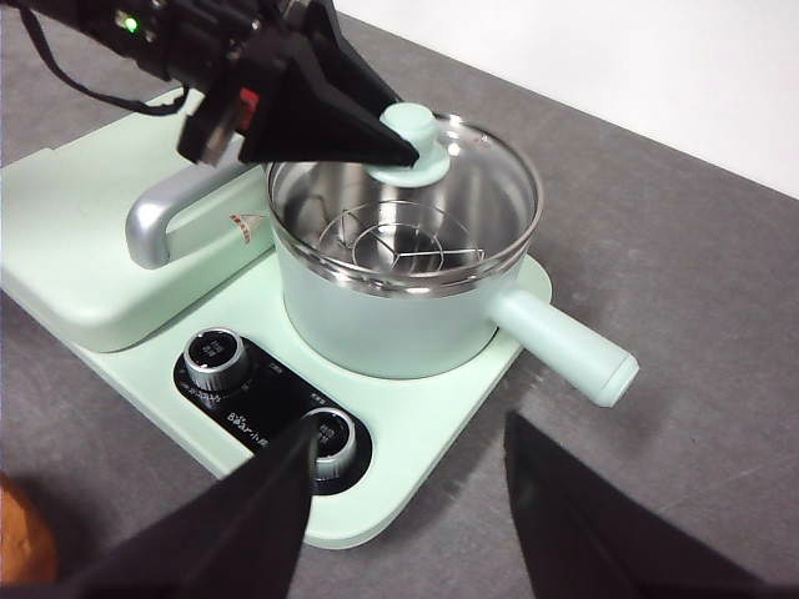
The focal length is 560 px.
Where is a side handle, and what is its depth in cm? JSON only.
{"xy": [589, 361], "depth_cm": 29.0}
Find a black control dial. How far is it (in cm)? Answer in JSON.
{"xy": [215, 355], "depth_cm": 31.9}
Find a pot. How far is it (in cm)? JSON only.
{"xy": [426, 292], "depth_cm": 28.6}
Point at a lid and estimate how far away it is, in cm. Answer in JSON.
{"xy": [381, 233], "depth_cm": 37.1}
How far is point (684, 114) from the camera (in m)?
0.612
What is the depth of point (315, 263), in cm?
28.9
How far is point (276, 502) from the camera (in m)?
0.094
